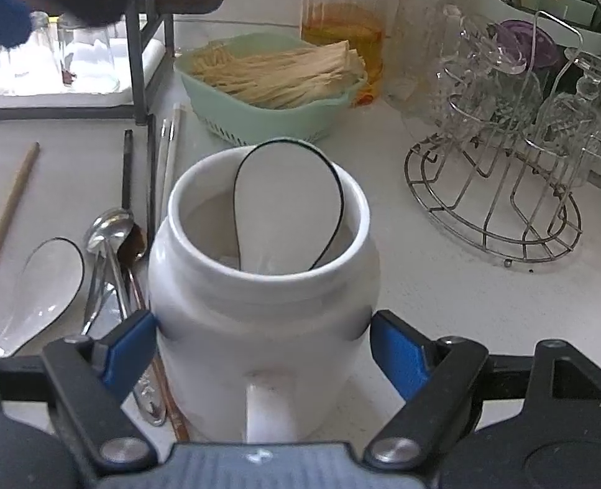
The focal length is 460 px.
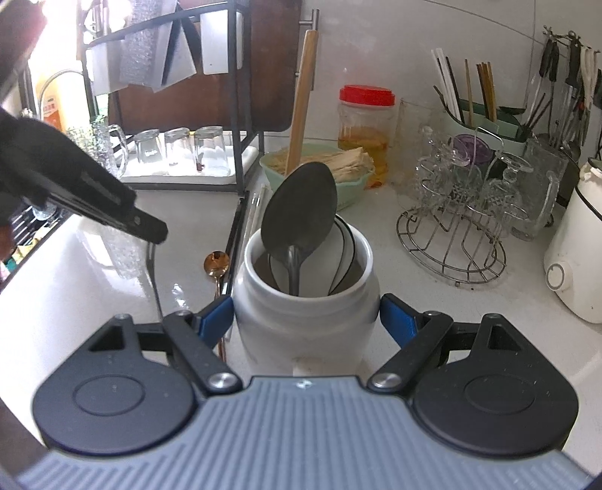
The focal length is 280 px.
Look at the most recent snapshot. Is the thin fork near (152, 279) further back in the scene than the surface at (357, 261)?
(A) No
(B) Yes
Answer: B
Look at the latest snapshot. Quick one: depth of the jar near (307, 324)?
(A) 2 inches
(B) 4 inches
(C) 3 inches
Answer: B
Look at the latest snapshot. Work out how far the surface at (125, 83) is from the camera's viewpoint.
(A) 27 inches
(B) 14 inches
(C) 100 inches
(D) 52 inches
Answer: B
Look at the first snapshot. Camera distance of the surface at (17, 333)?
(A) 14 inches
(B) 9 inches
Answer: B
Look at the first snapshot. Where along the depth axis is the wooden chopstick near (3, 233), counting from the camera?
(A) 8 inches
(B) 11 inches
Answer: B
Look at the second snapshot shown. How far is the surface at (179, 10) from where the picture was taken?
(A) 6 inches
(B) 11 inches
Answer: B
